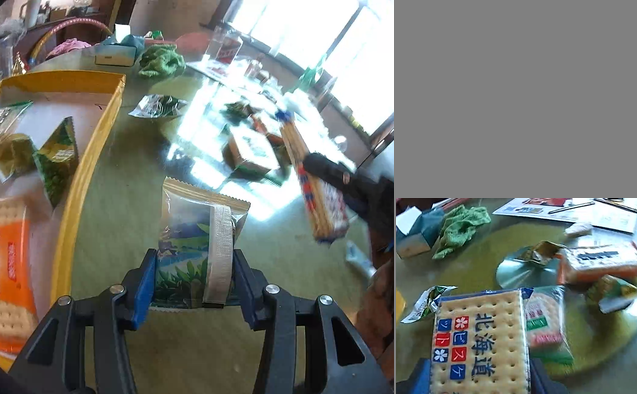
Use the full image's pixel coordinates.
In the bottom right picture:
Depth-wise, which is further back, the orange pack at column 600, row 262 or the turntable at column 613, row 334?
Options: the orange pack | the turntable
the orange pack
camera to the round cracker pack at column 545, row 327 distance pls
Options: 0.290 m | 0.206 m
0.206 m
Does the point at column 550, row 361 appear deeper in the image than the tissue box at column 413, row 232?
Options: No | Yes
No
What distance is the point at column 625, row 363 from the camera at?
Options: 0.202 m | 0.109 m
0.202 m
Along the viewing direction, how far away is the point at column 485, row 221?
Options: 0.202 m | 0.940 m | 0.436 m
0.436 m
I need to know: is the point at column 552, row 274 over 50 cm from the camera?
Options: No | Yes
No
